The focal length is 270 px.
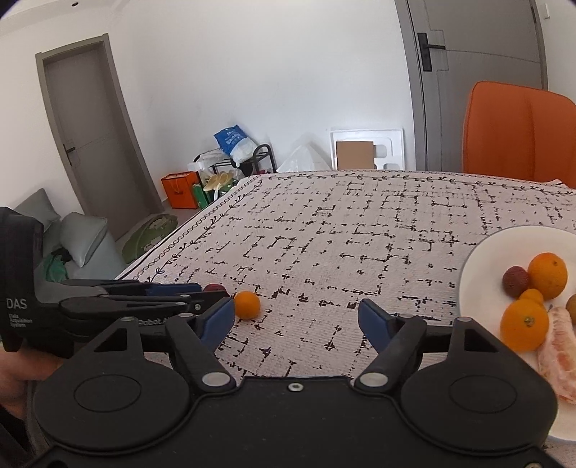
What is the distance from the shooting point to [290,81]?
5.006 ft

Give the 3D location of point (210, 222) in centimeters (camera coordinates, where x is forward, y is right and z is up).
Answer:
(40.6, -13.2, 2.5)

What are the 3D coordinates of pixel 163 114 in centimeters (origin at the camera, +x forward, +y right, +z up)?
(207.1, -120.8, 113.2)

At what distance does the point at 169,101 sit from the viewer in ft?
6.443

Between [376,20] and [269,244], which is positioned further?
[376,20]

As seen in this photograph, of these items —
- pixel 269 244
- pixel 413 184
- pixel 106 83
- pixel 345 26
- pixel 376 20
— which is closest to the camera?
pixel 269 244

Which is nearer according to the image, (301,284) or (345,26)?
(301,284)

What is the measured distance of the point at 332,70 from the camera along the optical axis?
138.2cm

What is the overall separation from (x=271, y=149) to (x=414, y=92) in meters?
1.075

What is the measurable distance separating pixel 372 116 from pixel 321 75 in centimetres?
40.7

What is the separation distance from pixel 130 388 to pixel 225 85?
2085 millimetres

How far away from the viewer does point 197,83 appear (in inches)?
69.88

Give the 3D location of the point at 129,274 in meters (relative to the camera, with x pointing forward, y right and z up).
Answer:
(0.328, -0.236, -0.051)

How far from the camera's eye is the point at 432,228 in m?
0.274

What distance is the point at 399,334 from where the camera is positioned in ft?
0.258

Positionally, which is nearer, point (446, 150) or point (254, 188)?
point (254, 188)

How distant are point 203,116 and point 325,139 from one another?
1047 mm

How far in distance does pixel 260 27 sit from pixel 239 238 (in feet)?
5.641

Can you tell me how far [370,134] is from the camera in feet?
4.948

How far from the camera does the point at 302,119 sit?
1.659m

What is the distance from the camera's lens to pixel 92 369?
49 mm

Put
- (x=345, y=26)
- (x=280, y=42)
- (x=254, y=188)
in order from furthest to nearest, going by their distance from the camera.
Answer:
(x=280, y=42), (x=345, y=26), (x=254, y=188)

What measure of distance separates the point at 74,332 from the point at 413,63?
5.412 ft
